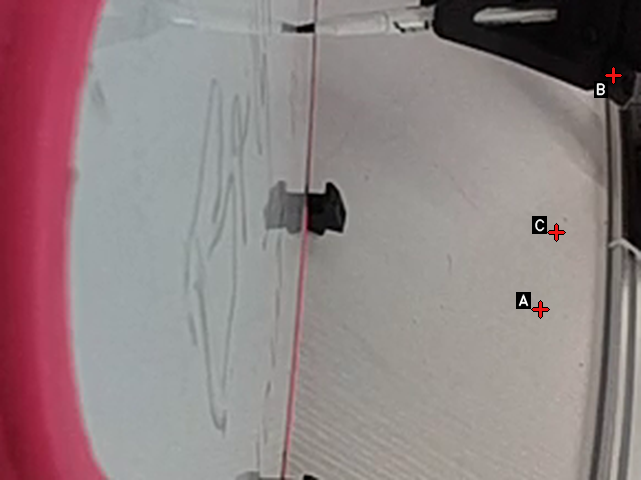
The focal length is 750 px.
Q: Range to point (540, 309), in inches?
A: 20
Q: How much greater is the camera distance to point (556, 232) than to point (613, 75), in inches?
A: 10
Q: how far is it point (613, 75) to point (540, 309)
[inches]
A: 9
